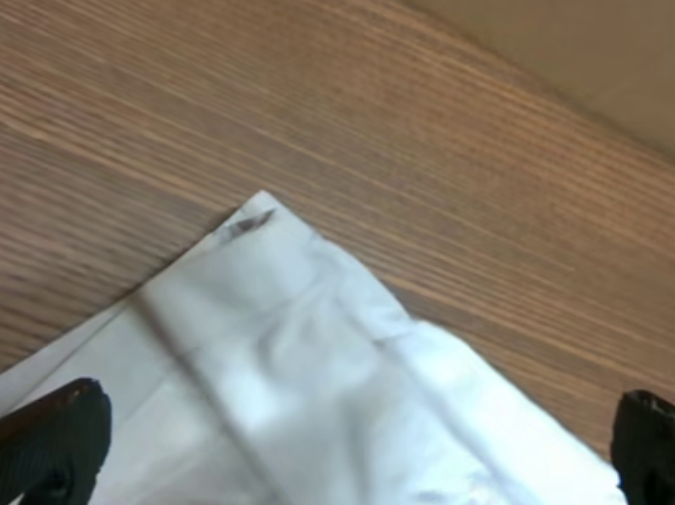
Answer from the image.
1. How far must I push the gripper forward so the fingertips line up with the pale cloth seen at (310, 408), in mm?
Approximately 84 millimeters
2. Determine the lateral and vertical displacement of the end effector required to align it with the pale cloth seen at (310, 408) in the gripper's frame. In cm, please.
2 centimeters left, then 8 centimeters down
